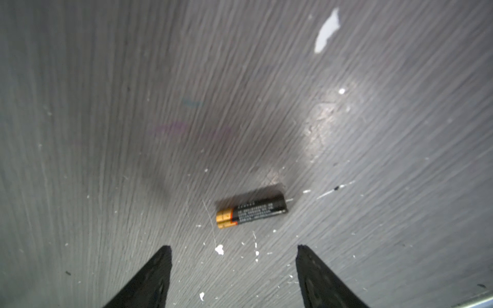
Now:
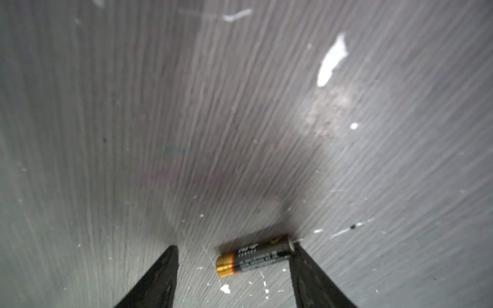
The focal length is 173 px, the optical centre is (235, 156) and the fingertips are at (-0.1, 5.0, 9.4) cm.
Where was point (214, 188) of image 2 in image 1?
[219, 143]
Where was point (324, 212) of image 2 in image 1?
[313, 173]
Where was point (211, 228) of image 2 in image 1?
[213, 183]
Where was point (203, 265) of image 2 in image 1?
[202, 222]
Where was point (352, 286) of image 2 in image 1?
[332, 250]
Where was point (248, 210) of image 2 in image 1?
[248, 167]
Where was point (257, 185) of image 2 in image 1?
[258, 142]
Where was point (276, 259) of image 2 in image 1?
[271, 212]
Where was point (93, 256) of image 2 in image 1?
[100, 209]
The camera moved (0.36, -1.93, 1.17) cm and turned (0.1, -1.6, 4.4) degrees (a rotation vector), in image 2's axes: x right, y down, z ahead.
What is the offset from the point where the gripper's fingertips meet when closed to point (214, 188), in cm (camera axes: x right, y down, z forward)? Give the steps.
Same point in image 1: (219, 143)
Lens distortion: small
With the camera's turn undone = (219, 143) rotated by (-0.1, 1.6, -4.4) degrees = (223, 144)
Shift in y = 144 - 188 = -44 px
Pixels from centre = 144 - 156 = -12 px
Depth = (focal length * move down - pixels from centre * move ahead) / shift = (173 * (-1.93) - (-12) * 1.17) / (-44) = (-333.89 - (-14.04)) / (-44) = -319.85 / (-44) = 7.3 cm
Right of the camera = (x - centre x) * depth / focal length = (214 - 235) * 7.3 / 173 = -0.9 cm
Down from the camera = (y - centre y) * depth / focal length = (188 - 156) * 7.3 / 173 = 1.4 cm
Offset = (right, down, depth) - fingertips = (-0.9, 1.4, 7.3) - (-0.1, 5.0, 9.4) = (-0.8, -3.6, -2.1) cm
Between the fingers? no
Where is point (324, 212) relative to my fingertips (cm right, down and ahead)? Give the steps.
Same point in image 1: (313, 173)
Lens distortion: small
With the camera's turn undone = (313, 173) rotated by (-0.1, 1.6, -4.4) degrees = (320, 167)
Shift in y = 167 - 212 = -45 px
Pixels from centre = 167 - 156 = 11 px
Depth = (focal length * move down - pixels from centre * move ahead) / shift = (173 * (-1.93) - 11 * 1.17) / (-45) = (-333.89 - 12.87) / (-45) = -346.76 / (-45) = 7.7 cm
Right of the camera = (x - centre x) * depth / focal length = (324 - 235) * 7.7 / 173 = 4.0 cm
Down from the camera = (y - centre y) * depth / focal length = (212 - 156) * 7.7 / 173 = 2.5 cm
Offset = (right, down, depth) - fingertips = (4.0, 2.5, 7.7) - (-0.1, 5.0, 9.4) = (4.1, -2.5, -1.7) cm
Between the fingers? no
